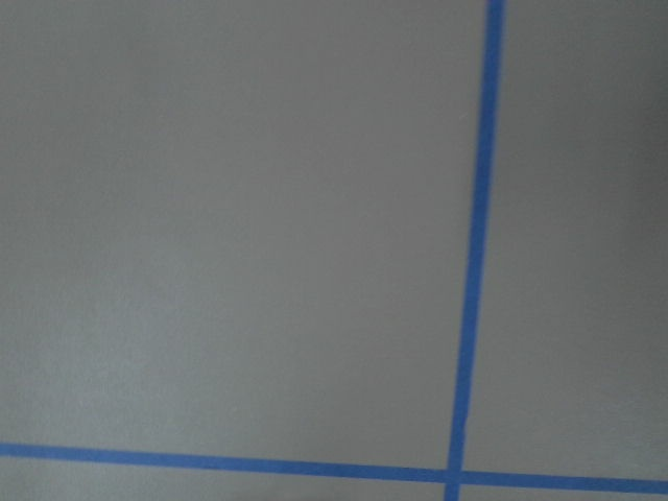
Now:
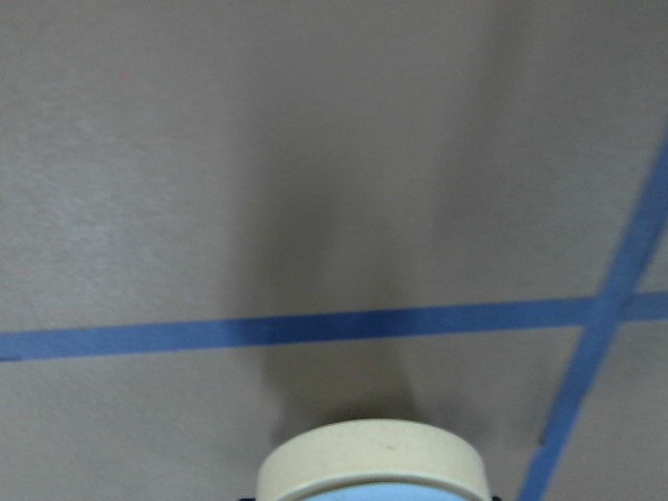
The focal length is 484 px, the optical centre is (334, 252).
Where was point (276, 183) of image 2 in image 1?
[328, 411]
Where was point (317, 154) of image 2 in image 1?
[343, 403]
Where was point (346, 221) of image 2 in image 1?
[350, 427]
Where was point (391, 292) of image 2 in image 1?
[365, 459]
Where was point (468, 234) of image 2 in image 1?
[394, 437]
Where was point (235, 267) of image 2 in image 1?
[308, 440]
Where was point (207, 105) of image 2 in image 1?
[311, 385]
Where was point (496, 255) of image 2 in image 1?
[405, 447]
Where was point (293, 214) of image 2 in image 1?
[332, 423]
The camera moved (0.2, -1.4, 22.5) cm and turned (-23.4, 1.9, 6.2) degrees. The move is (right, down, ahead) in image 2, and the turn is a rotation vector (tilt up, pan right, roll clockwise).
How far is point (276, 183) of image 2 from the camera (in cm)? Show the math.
Same point in image 1: (328, 411)
Lens distortion: small
Corrected for the turn = (328, 411) rotated by (23.4, -1.9, -6.2) degrees = (318, 209)
Disparity in x = 318 - 276 = 42 px
Pixels from centre = 318 - 334 = -16 px
Depth = (focal length * move right - pixels from centre * move ahead) / disparity = (484 * 0.2 - (-16) * 22.5) / 42 = (96.8 - (-360)) / 42 = 456.8 / 42 = 10.9 cm
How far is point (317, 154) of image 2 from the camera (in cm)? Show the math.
Same point in image 1: (343, 403)
Lens distortion: small
Corrected for the turn = (343, 403) rotated by (23.4, -1.9, -6.2) degrees = (332, 200)
Disparity in y = 200 - 154 = 46 px
Pixels from centre = 200 - 252 = -52 px
Depth = (focal length * move down - pixels from centre * move ahead) / disparity = (484 * (-1.4) - (-52) * 22.5) / 46 = (-677.6 - (-1170)) / 46 = 492.4 / 46 = 10.7 cm
